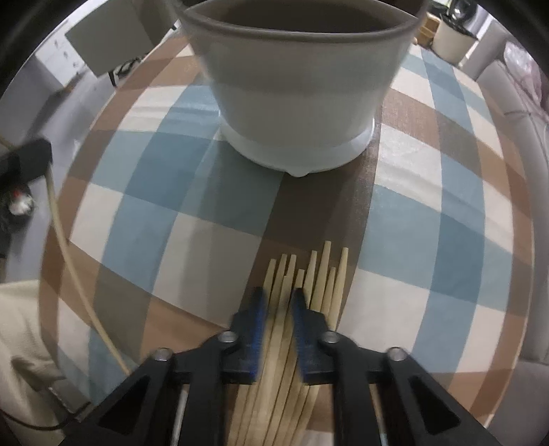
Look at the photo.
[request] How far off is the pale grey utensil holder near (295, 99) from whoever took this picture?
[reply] The pale grey utensil holder near (295, 99) sits 0.075 m from the camera.
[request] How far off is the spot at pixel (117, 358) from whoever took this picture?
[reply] The spot at pixel (117, 358) sits 0.116 m from the camera.
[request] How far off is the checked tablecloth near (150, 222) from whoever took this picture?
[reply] The checked tablecloth near (150, 222) sits 0.142 m from the camera.
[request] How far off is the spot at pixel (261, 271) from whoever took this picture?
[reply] The spot at pixel (261, 271) sits 0.130 m from the camera.
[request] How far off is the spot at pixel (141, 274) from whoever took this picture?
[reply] The spot at pixel (141, 274) sits 0.133 m from the camera.
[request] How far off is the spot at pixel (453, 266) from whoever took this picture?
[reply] The spot at pixel (453, 266) sits 0.123 m from the camera.
